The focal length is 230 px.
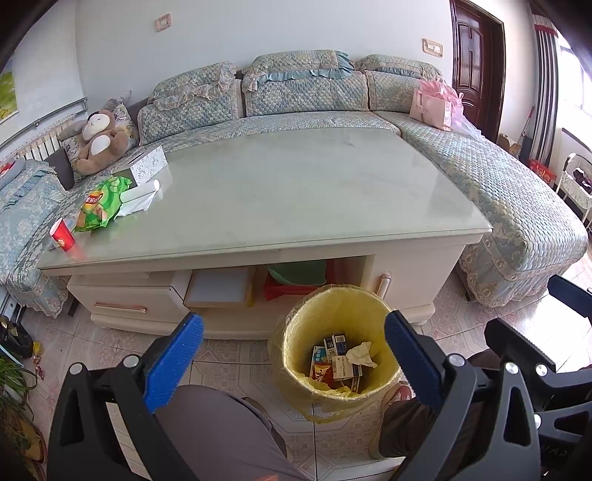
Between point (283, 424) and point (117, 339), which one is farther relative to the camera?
point (117, 339)

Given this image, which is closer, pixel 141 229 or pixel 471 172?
pixel 141 229

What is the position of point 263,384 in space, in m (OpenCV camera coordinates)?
(-0.091, 0.419, 0.608)

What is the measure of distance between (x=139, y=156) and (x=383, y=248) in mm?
834

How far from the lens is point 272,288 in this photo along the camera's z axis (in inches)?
24.39

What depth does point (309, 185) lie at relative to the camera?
19.43 inches

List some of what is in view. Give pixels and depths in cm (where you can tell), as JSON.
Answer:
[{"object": "big table", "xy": [296, 192], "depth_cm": 47.3}, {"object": "roll", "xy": [141, 192], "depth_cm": 55.5}, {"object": "chip bag", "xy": [102, 202], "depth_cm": 45.8}, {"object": "bin", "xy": [339, 355], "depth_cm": 55.0}, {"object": "red cup", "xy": [62, 234]}, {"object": "box", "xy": [148, 164], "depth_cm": 63.8}]

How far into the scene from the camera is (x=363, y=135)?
2.502ft

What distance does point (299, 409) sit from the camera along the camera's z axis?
0.398 m

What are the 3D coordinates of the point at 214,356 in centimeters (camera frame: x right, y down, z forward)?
(-27.0, 36.8, 67.8)

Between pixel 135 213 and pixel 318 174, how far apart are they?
0.497m

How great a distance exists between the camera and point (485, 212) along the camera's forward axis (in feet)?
1.776

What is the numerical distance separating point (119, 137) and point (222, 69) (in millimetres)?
958

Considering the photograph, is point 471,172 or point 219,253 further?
point 471,172

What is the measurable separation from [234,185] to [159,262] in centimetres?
25.5

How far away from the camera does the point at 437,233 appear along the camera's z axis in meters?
0.356

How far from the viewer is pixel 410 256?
453 millimetres

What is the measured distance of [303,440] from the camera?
0.470 m
